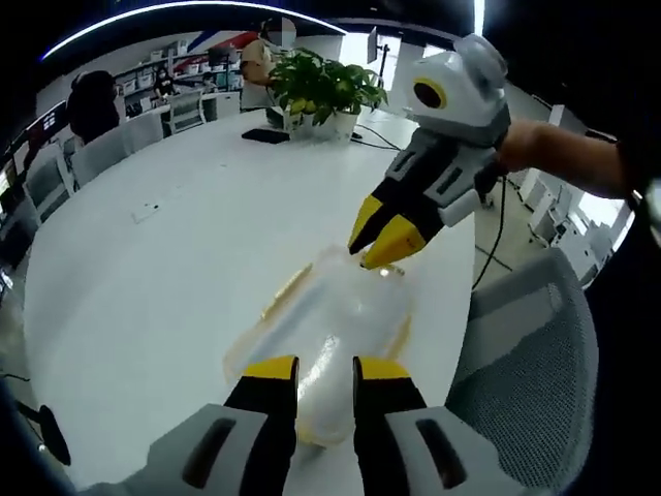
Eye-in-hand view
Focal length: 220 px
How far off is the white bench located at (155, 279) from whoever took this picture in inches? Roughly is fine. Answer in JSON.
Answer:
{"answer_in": 9}
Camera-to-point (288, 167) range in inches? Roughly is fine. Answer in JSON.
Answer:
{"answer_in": 19}
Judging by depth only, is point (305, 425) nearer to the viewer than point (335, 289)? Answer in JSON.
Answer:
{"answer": true}
